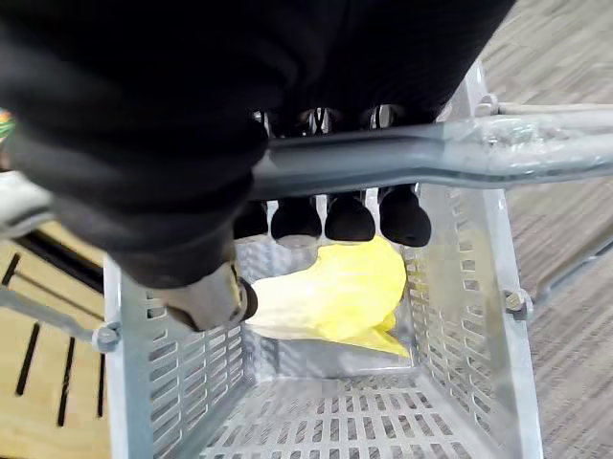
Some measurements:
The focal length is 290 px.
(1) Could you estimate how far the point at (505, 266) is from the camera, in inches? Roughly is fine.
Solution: Maybe 6in.
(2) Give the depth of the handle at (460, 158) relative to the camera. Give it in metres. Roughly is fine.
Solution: Depth: 0.07m.
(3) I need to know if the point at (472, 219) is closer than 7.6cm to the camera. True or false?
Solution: false
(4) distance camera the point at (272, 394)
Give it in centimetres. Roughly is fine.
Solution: It's 33cm away.
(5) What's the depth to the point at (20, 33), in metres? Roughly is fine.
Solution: Close to 0.03m.
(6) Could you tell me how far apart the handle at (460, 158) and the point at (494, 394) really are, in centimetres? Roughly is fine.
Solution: Estimated: 18cm.
